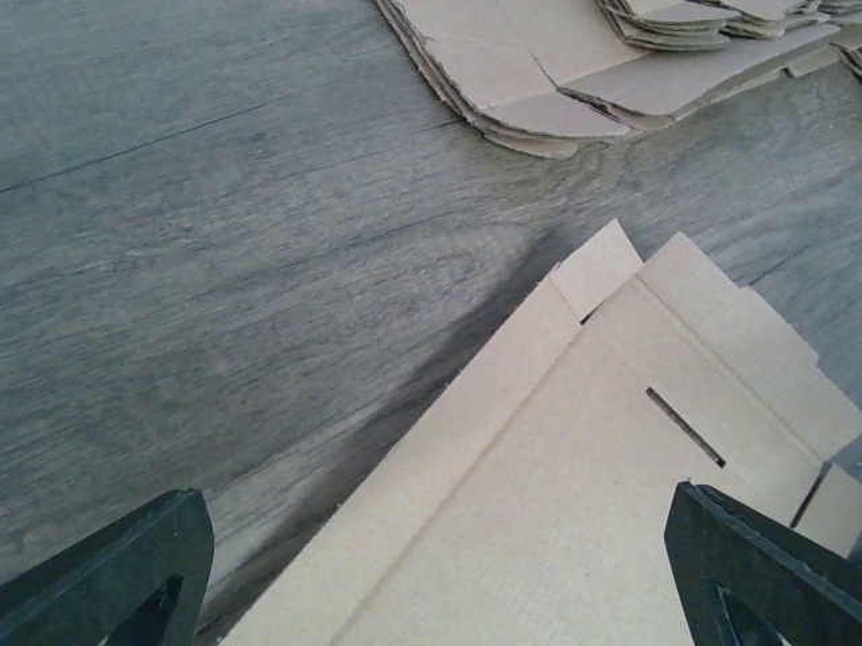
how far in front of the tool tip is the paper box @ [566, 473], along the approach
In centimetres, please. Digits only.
10.0
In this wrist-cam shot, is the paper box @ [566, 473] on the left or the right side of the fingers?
right
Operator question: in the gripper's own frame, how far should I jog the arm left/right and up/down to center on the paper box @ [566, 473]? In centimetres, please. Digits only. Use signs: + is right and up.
5.3, -7.4
